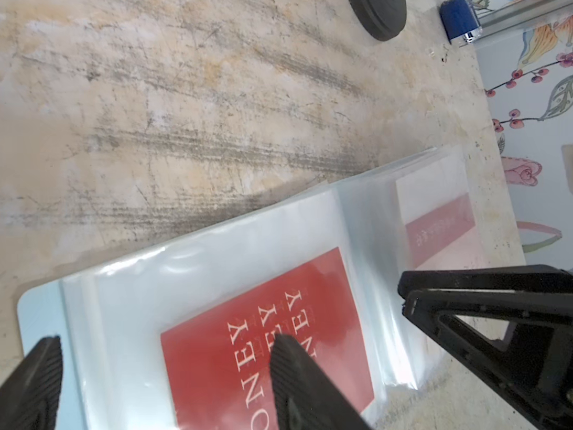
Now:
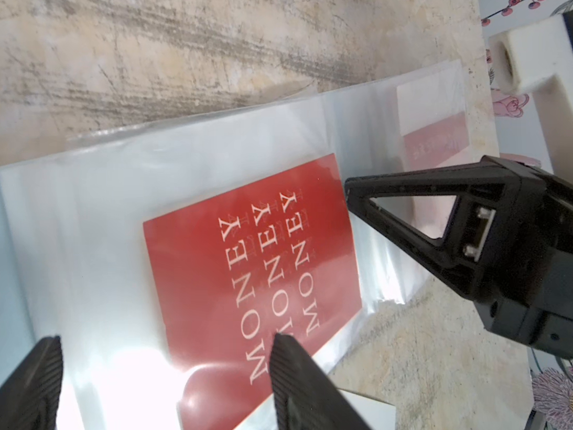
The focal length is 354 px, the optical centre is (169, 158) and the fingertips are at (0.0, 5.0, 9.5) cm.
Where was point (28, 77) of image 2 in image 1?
[83, 202]
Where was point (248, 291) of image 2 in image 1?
[257, 391]
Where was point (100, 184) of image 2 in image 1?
[137, 290]
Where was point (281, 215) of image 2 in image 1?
[287, 313]
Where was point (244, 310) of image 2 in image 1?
[254, 409]
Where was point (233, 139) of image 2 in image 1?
[244, 242]
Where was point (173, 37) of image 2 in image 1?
[195, 153]
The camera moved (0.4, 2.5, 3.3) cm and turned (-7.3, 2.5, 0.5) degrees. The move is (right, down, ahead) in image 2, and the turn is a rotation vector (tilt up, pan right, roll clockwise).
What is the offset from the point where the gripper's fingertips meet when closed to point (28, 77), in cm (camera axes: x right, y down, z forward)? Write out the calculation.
In image 1: (83, 202)
Lens distortion: small, but non-square pixels can throw off triangulation
Depth by eye ≈ 12.2 cm
Right of the camera ≈ -4.9 cm
Down from the camera ≈ -2.6 cm
From the fingertips = (right, down, depth) - fingertips = (-4.9, -2.6, 12.2) - (0.0, 5.0, 9.5) = (-4.9, -7.6, 2.7) cm
Between the fingers? no
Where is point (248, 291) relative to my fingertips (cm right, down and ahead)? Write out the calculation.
In image 1: (257, 391)
Lens distortion: small, but non-square pixels can throw off triangulation
Depth by eye ≈ 15.3 cm
Right of the camera ≈ 3.4 cm
Down from the camera ≈ 5.4 cm
From the fingertips = (right, down, depth) - fingertips = (3.4, 5.4, 15.3) - (0.0, 5.0, 9.5) = (3.4, 0.4, 5.8) cm
Between the fingers? no
